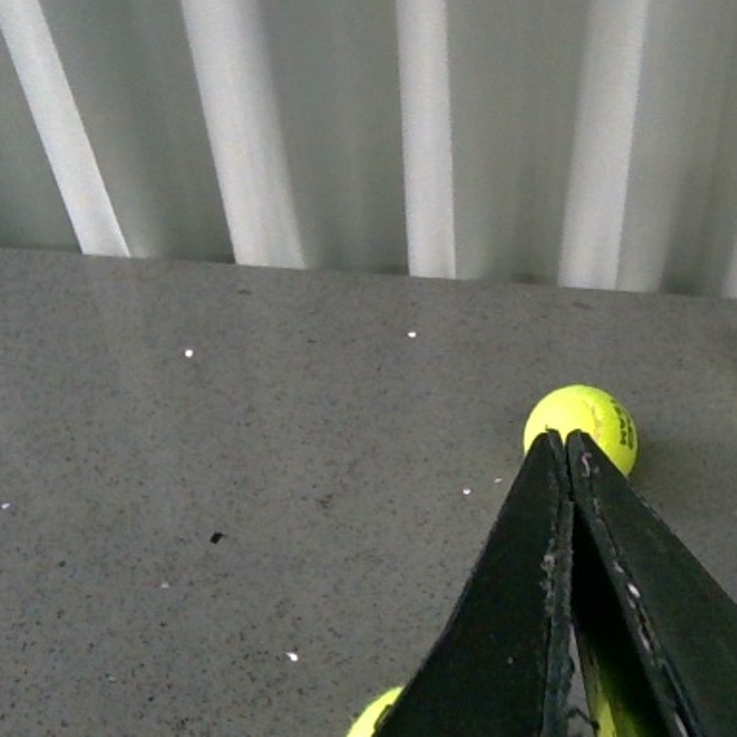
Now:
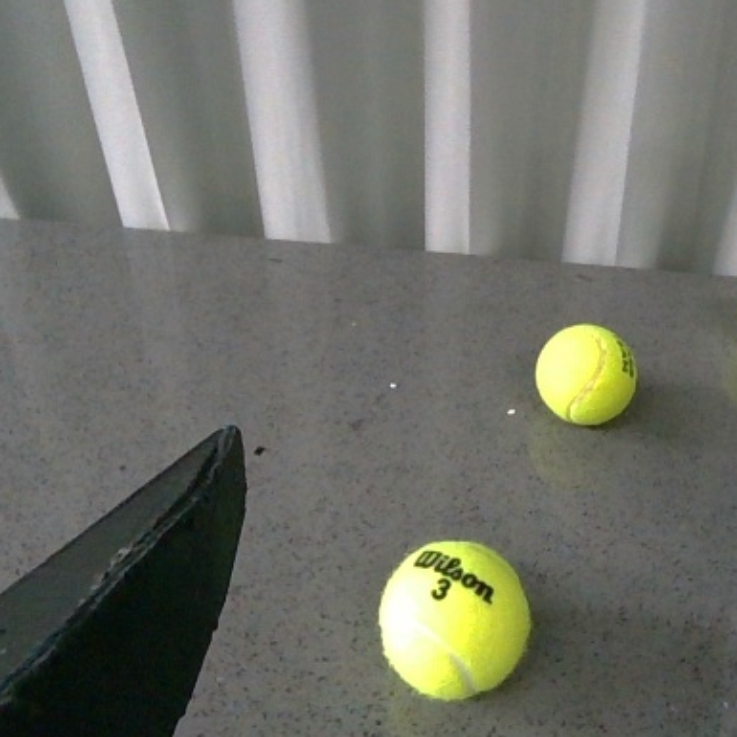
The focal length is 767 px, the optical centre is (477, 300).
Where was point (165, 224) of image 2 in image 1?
[125, 250]
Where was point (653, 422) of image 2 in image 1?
[656, 489]
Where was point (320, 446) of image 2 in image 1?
[284, 531]
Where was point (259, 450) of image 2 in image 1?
[216, 537]
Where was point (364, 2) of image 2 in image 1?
[330, 8]
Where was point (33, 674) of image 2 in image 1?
on the gripper
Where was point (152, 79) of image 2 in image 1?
[98, 96]
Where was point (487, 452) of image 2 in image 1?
[470, 534]
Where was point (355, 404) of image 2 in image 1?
[324, 474]
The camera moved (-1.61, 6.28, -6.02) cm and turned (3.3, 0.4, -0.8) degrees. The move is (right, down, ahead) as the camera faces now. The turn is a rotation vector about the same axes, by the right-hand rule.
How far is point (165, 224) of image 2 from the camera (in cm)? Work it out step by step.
Match in image 1: (125, 250)
Lens distortion: small
Without the rotation = (125, 250) rotated by (-3.3, -0.4, 0.8) degrees = (120, 289)
Disparity in y = 289 - 224 = 65 px
Pixels from centre = 289 - 300 = -11 px
Depth = (focal length * move down - pixels from centre * move ahead) / disparity = (767 * 6.28 - (-11) * (-6.02)) / 65 = (4816.76 - 66.22) / 65 = 4750.54 / 65 = 73.1 cm
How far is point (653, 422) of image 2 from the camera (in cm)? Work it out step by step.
Match in image 1: (656, 489)
Lens distortion: small
Without the rotation = (656, 489) rotated by (-3.3, -0.4, 0.8) degrees = (650, 539)
Disparity in y = 539 - 422 = 117 px
Pixels from centre = 539 - 300 = 239 px
Depth = (focal length * move down - pixels from centre * move ahead) / disparity = (767 * 6.28 - 239 * (-6.02)) / 117 = (4816.76 - (-1438.78)) / 117 = 6255.54 / 117 = 53.5 cm
